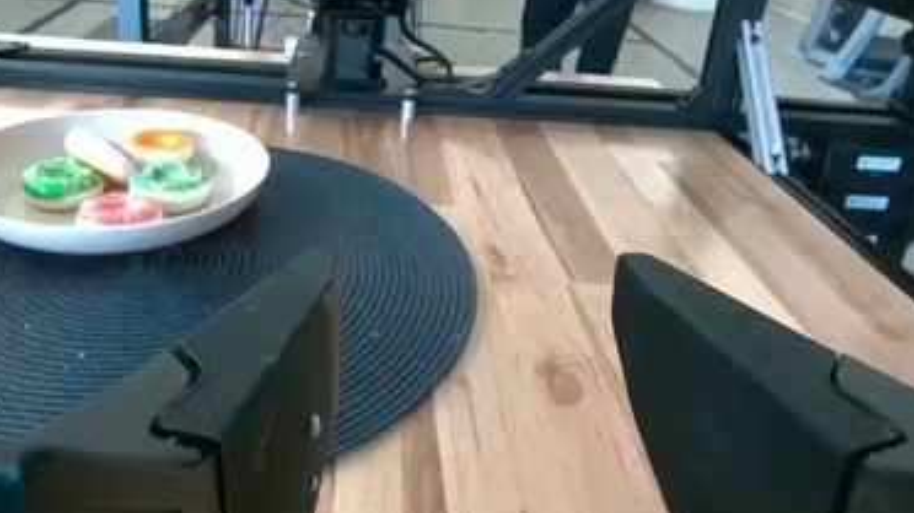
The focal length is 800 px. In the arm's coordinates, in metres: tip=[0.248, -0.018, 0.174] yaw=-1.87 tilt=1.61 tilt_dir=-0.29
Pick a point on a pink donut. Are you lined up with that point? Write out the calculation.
Pink donut: pixel (119, 209)
Where the gripper would land if lowered straight down: below the image
Error right in the image: about -0.180 m
Error up in the image: about 0.336 m
Image right, in the arm's axes = (cos(yaw), sin(yaw)) = (cos(-1.87), sin(-1.87)) = (-0.295, -0.956)
Image up, in the arm's axes = (-sin(yaw), cos(yaw)) = (0.956, -0.295)
Move = error right * image right + error up * image up = -0.180 * (-0.295, -0.956) + 0.336 * (0.956, -0.295) = (0.374, 0.073) m
Target = tip + move = (0.248, -0.018) + (0.374, 0.073) = (0.622, 0.055) m
Length of the move = sqrt(0.374^2 + 0.073^2) = 0.381 m
Lined up (within 0.02 m)? 0.381 >= 0.02, so no
